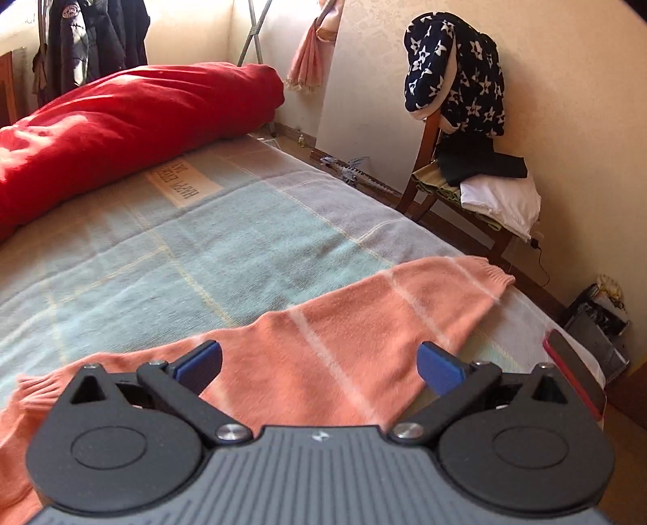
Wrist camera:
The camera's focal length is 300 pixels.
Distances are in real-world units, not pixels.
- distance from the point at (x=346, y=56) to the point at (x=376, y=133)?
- ~449 millimeters.
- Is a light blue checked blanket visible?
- Yes.
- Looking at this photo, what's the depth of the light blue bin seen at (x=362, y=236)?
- Not found.
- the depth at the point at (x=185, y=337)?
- ~241 millimeters.
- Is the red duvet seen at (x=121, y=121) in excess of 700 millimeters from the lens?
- No.
